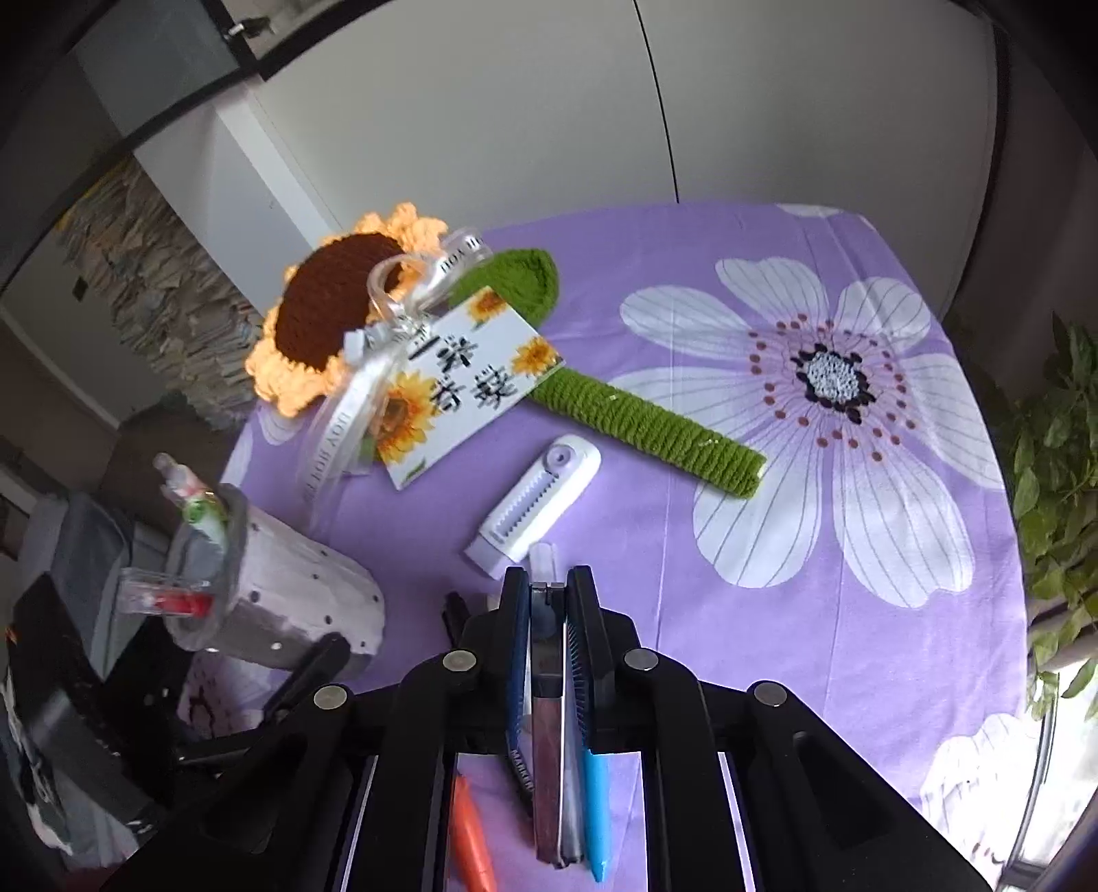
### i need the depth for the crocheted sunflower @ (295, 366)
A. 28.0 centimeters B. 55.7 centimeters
A.

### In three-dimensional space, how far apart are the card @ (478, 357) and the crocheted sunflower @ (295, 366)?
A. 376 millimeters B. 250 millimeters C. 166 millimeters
C.

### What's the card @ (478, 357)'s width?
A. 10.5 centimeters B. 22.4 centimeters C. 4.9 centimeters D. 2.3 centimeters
A.

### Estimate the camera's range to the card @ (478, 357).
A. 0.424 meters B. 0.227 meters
B.

